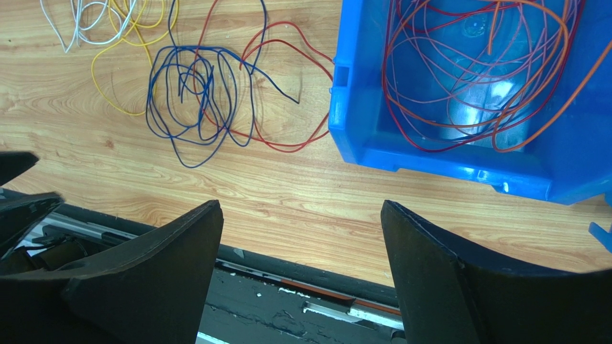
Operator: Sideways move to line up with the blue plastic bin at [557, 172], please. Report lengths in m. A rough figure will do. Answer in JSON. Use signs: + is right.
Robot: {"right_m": 0.16}
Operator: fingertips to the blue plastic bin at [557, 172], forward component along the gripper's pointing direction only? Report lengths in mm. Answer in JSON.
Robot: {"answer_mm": 42}
